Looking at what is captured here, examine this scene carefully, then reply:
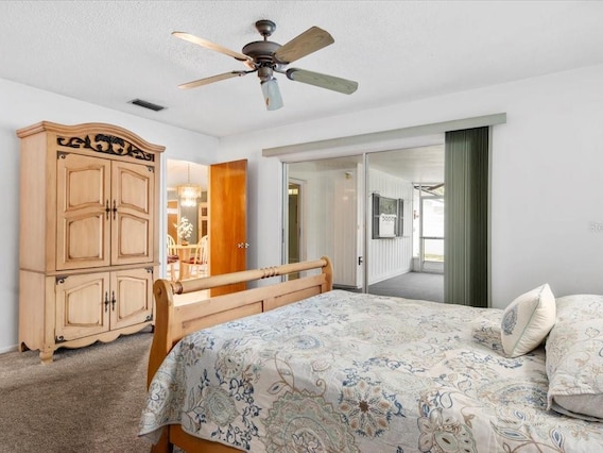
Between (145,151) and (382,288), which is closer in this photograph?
(145,151)

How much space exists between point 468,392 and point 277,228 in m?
3.63

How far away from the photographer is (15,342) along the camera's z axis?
3281 mm

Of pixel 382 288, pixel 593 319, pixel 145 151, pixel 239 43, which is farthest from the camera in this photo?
pixel 382 288

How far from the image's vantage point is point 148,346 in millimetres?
3397

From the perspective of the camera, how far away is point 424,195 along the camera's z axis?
14.2 feet

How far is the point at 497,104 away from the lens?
322cm

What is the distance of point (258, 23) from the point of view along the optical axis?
223 cm

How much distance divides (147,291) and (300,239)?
77.9 inches

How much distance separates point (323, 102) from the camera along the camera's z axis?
3734 mm

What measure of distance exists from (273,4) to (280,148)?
8.06 ft

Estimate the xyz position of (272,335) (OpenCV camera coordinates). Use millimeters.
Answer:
(-133, 498, 1661)

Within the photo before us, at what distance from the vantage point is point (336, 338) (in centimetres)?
167

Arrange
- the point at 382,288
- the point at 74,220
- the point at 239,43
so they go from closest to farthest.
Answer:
1. the point at 239,43
2. the point at 74,220
3. the point at 382,288

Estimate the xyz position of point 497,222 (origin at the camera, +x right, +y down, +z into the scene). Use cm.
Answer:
(175, -3, 323)

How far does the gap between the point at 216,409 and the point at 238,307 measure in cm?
66

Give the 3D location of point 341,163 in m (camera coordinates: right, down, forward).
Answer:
(0.49, -0.78, 4.49)

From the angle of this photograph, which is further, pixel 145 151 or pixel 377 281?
pixel 377 281

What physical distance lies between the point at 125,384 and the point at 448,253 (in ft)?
9.46

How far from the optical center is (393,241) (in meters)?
4.71

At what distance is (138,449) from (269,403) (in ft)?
3.17

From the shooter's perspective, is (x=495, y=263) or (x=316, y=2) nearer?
(x=316, y=2)

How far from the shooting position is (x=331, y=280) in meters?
2.92
